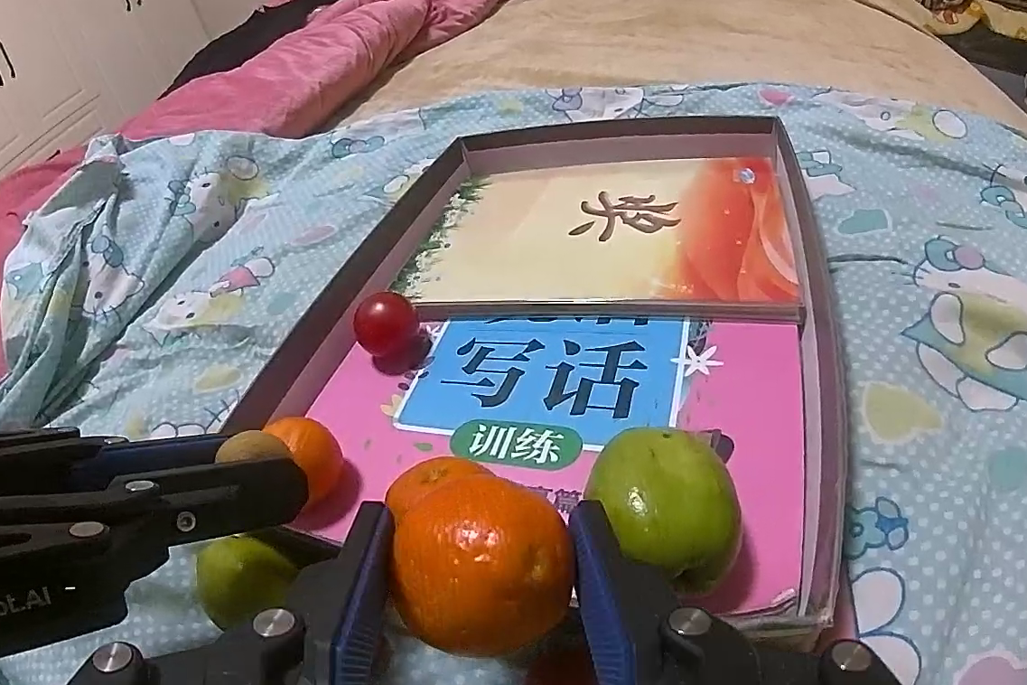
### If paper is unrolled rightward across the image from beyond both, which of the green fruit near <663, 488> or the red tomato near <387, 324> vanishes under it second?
The green fruit

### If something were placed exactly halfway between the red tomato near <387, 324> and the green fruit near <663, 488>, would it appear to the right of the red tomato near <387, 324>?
Yes

